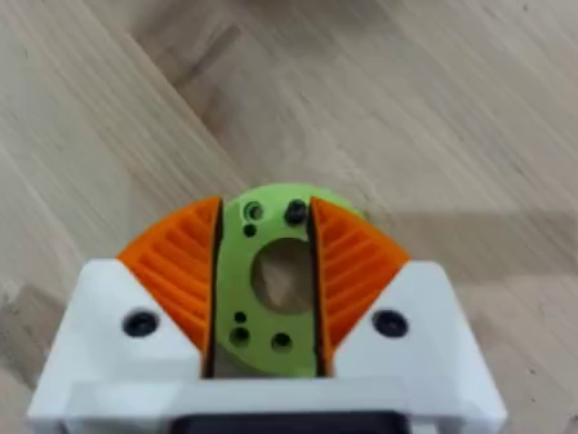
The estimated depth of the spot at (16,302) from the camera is 237 mm.
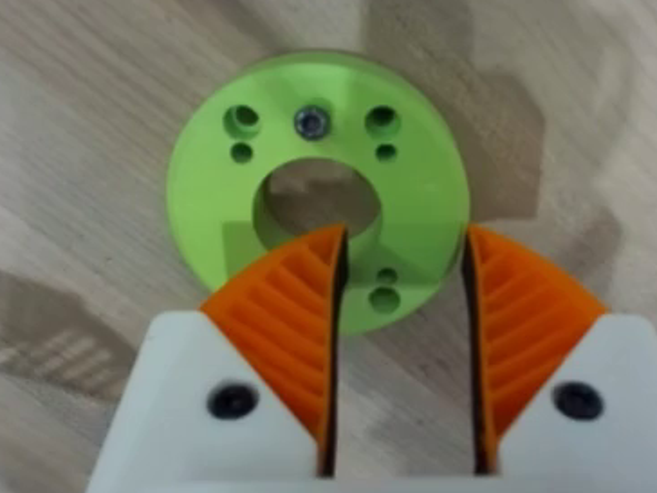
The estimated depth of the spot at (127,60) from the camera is 195 mm.
